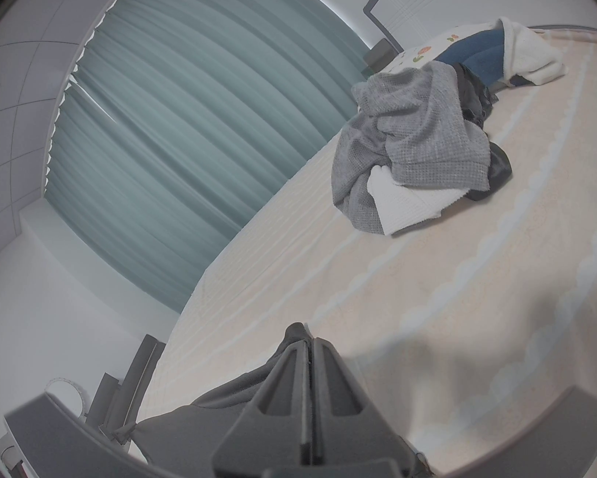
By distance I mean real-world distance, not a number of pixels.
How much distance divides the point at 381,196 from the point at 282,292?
21.4cm

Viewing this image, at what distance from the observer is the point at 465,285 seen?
11.0 cm

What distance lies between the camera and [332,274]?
0.243 meters

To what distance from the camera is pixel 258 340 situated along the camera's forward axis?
0.271 m

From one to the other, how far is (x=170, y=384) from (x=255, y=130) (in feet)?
4.934

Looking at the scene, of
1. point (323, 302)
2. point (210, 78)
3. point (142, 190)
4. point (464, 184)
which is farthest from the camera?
point (142, 190)

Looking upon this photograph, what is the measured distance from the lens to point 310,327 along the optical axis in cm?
21.0

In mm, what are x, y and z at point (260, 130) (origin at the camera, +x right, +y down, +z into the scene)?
(-280, -788, 1263)

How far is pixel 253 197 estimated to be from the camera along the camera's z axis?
1502 mm

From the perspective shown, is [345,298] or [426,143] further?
[345,298]

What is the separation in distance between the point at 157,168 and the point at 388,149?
183.5cm

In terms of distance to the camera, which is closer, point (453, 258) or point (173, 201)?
point (453, 258)

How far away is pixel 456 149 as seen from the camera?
114 mm

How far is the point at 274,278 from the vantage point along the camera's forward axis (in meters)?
0.371

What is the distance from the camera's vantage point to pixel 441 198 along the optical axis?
14.2 cm

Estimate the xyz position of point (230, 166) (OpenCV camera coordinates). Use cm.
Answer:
(-52.5, -56.1, 138.2)

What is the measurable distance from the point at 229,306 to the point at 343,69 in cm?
160.0

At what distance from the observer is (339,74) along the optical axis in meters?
1.091

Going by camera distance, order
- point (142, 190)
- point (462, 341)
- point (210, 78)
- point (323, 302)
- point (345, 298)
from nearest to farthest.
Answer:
point (462, 341), point (345, 298), point (323, 302), point (210, 78), point (142, 190)

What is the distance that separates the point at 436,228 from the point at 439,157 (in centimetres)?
7.2

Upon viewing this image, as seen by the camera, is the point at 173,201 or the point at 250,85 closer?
the point at 250,85

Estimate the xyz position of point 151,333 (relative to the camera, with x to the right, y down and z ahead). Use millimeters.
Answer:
(-1780, 1116, 1802)

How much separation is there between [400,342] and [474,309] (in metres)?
0.061
